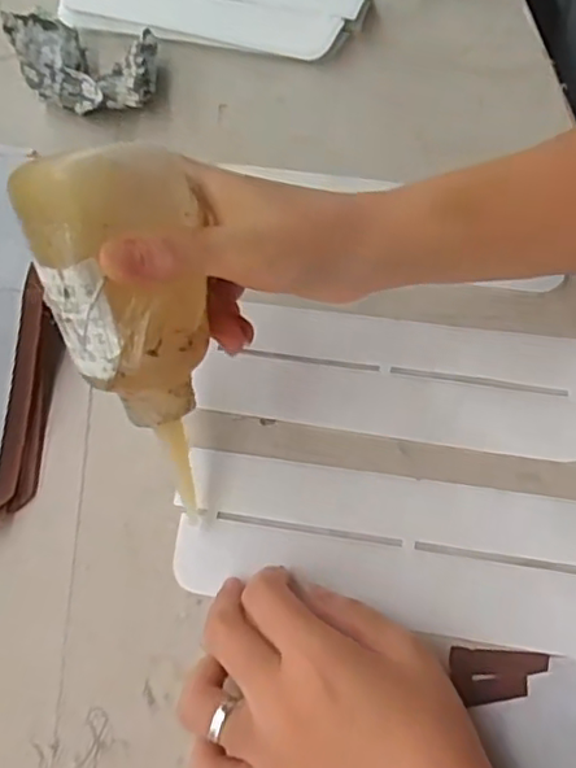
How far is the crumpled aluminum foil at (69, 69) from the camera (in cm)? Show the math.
Endpoints: (2, 29), (157, 55)
True size ≈ 10.6 cm
Apparent size = √((157 - 2)² + (55 - 29)²) = 157 px
Focal length ≈ 730 px
Distance = focal length · true size / apparent size = 730 · 10.6 / 157 = 49.3 cm
